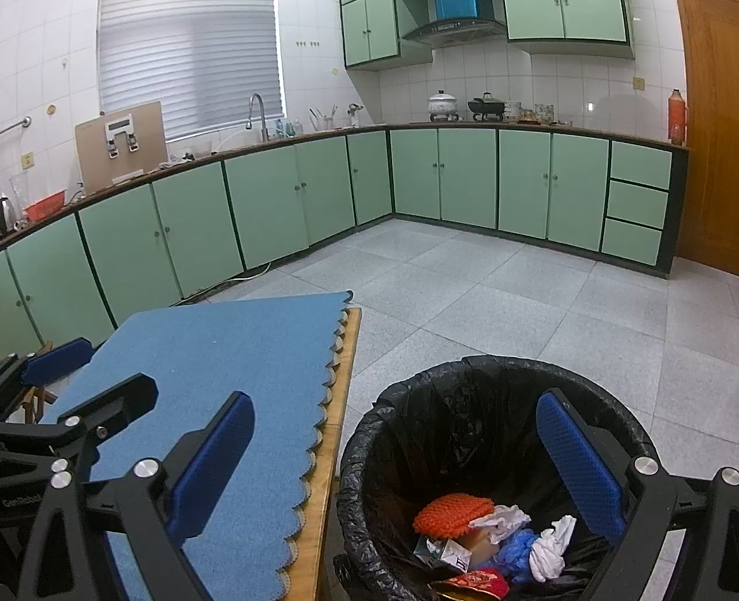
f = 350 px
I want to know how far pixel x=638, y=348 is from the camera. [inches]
~44.0 in
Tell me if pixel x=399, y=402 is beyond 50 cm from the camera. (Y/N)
N
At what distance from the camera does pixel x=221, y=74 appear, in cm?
~198.8 cm
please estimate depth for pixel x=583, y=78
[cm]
~175.4 cm
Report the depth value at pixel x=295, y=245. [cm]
~229.3 cm
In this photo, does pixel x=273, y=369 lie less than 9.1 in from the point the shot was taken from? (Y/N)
N
